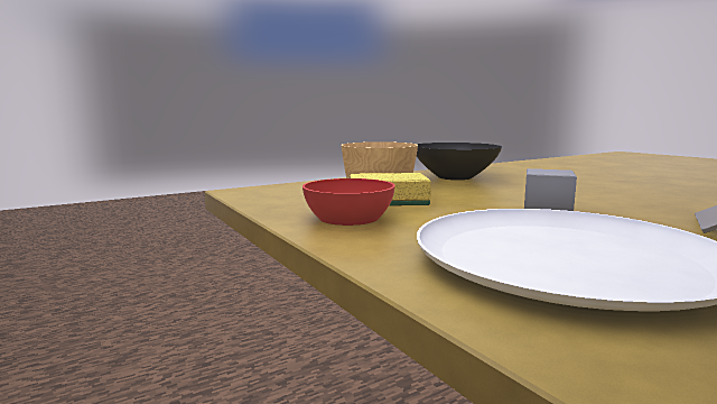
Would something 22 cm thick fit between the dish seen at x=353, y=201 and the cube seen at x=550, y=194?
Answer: No.
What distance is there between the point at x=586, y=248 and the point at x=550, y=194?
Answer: ~11 cm.
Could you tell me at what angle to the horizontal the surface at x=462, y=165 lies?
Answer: ~49°.
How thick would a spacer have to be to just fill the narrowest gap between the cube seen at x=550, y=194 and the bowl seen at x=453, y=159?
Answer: ~18 cm.
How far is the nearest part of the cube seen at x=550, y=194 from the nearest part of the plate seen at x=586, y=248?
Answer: ~2 cm.
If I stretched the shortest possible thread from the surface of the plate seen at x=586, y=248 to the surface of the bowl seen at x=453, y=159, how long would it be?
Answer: ~25 cm.
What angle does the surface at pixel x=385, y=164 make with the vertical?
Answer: ~9°.
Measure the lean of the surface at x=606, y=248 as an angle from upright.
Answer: ~90°.
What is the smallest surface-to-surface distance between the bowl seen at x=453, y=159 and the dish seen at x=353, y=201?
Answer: ~22 cm.
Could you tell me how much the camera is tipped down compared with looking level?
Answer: ~12°.
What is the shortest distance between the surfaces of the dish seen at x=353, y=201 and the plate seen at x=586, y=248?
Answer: ~6 cm.
